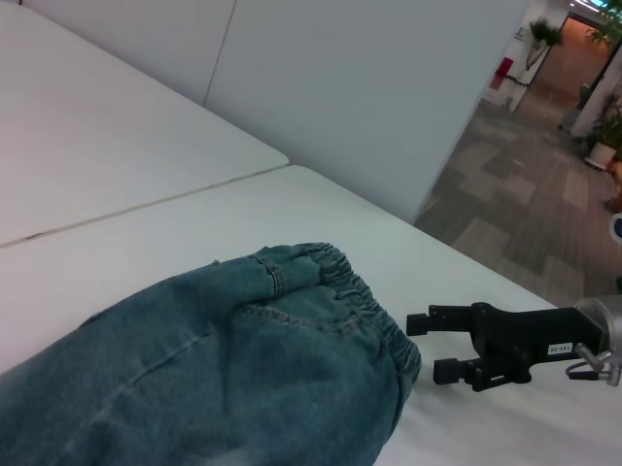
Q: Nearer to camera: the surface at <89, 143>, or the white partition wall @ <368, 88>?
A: the surface at <89, 143>
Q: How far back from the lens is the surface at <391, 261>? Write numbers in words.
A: seven hundred two millimetres
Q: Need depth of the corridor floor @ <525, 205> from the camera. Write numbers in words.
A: three thousand seven hundred ninety-five millimetres
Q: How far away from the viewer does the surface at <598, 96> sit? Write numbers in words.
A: five thousand nine hundred ninety-seven millimetres
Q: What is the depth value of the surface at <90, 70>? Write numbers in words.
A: eight hundred ninety-nine millimetres
